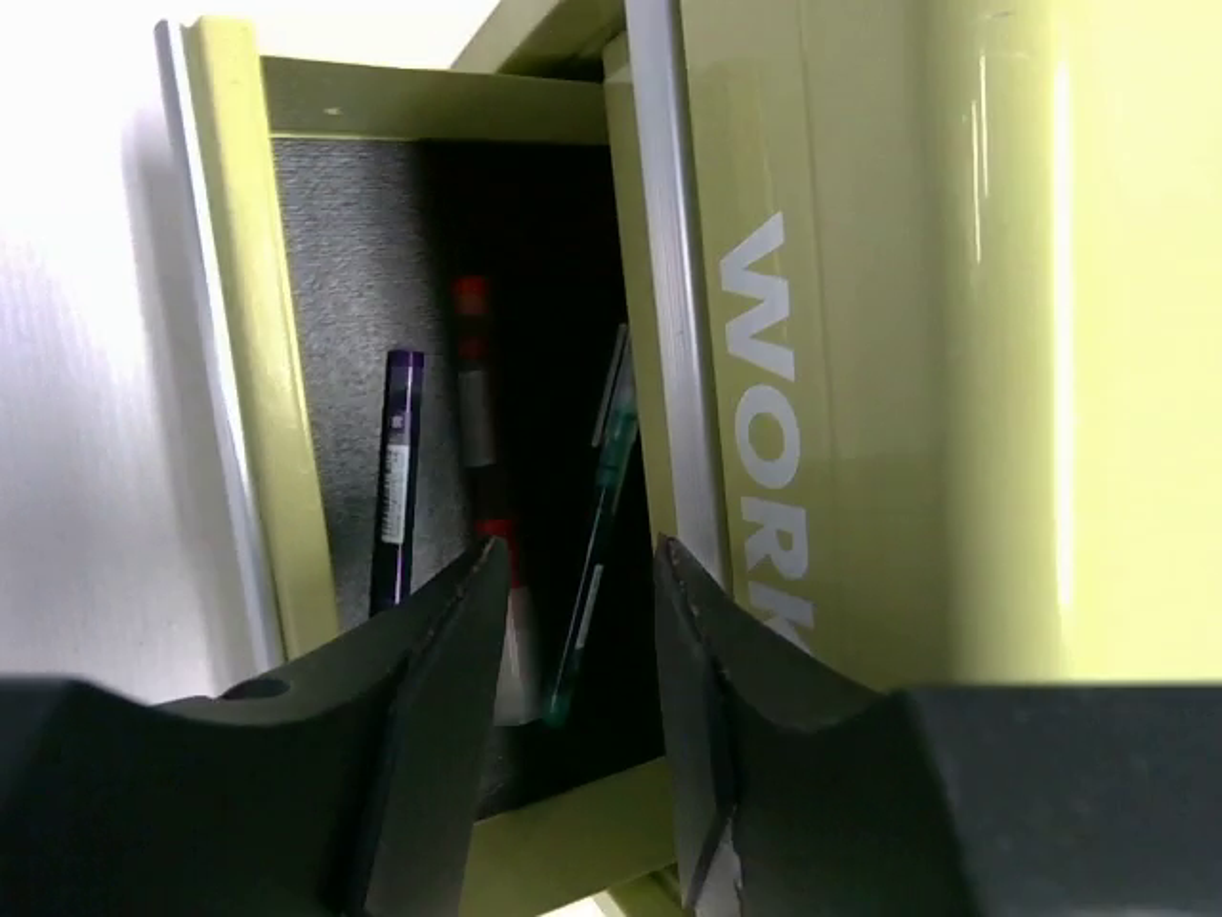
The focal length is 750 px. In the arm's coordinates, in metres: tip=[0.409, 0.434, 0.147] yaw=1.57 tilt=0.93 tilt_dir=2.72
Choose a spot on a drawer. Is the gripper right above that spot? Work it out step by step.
Drawer: at (249, 383)
Spot straight below the gripper: (425, 496)
Offset right in the picture ≈ -0.057 m
Offset up in the picture ≈ 0.035 m
Picture right, in the arm's axes = (cos(yaw), sin(yaw)) = (cos(1.57), sin(1.57)) = (0.001, 1.000)
Picture up, in the arm's axes = (-sin(yaw), cos(yaw)) = (-1.000, 0.001)
Move = offset right × picture right + offset up × picture up = -0.057 × (0.001, 1.000) + 0.035 × (-1.000, 0.001) = (-0.035, -0.057) m
New position = tip + move = (0.409, 0.434) + (-0.035, -0.057) = (0.374, 0.377) m
Length of the move = √((-0.035)² + (-0.057)²) = 0.067 m
Lined up (within 0.02 m)? 0.067 ≥ 0.02, so no
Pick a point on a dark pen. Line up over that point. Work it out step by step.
Dark pen: at (398, 476)
Spot straight below the gripper: (425, 496)
Offset right in the picture ≈ -0.010 m
Offset up in the picture ≈ 0.008 m
Picture right, in the arm's axes = (cos(yaw), sin(yaw)) = (cos(1.57), sin(1.57)) = (0.001, 1.000)
Picture up, in the arm's axes = (-sin(yaw), cos(yaw)) = (-1.000, 0.001)
Move = offset right × picture right + offset up × picture up = -0.010 × (0.001, 1.000) + 0.008 × (-1.000, 0.001) = (-0.008, -0.010) m
New position = tip + move = (0.409, 0.434) + (-0.008, -0.010) = (0.401, 0.424) m
Length of the move = √((-0.008)² + (-0.010)²) = 0.013 m
Lined up before moving (within 0.02 m)? 0.013 < 0.02, so yes
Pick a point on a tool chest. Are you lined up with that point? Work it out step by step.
Tool chest: at (862, 344)
Spot straight below the gripper: (425, 496)
Offset right in the picture ≈ 0.016 m
Offset up in the picture ≈ 0.038 m
Picture right, in the arm's axes = (cos(yaw), sin(yaw)) = (cos(1.57), sin(1.57)) = (0.001, 1.000)
Picture up, in the arm's axes = (-sin(yaw), cos(yaw)) = (-1.000, 0.001)
Move = offset right × picture right + offset up × picture up = 0.016 × (0.001, 1.000) + 0.038 × (-1.000, 0.001) = (-0.038, 0.016) m
New position = tip + move = (0.409, 0.434) + (-0.038, 0.016) = (0.371, 0.450) m
Length of the move = √((-0.038)² + 0.016²) = 0.041 m
Lined up (within 0.02 m)? 0.041 ≥ 0.02, so no
